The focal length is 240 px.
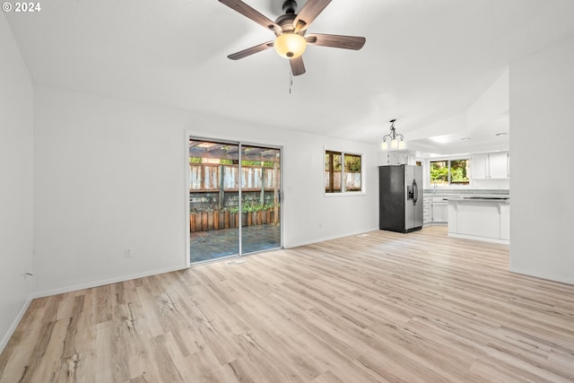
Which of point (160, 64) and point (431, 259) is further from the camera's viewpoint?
point (431, 259)

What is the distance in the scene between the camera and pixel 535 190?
3.20m

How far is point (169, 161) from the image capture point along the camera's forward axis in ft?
12.1

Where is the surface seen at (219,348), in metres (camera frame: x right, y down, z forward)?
(-0.52, 1.21, 1.89)

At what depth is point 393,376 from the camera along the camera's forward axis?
1.58 meters

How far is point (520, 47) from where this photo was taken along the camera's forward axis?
2.97m

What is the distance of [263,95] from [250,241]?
2763mm

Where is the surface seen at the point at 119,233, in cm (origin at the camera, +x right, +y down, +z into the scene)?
(-226, 57, 331)

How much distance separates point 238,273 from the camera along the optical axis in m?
3.58

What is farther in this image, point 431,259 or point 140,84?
point 431,259

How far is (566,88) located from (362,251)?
3522mm

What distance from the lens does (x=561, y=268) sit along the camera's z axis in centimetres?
302

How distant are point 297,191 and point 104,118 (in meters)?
3.42

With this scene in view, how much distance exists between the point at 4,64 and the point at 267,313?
3.06 meters

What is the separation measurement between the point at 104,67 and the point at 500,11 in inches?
160

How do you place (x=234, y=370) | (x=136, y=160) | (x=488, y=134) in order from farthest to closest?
(x=488, y=134) > (x=136, y=160) > (x=234, y=370)

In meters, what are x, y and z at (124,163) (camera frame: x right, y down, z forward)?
(-2.22, -0.38, 3.34)

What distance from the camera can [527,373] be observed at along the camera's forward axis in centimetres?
159

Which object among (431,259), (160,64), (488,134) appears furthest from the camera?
(488,134)

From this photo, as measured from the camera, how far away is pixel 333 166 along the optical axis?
619 cm

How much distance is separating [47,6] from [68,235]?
240cm

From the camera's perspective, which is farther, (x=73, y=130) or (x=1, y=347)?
(x=73, y=130)

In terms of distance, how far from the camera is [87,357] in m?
1.80
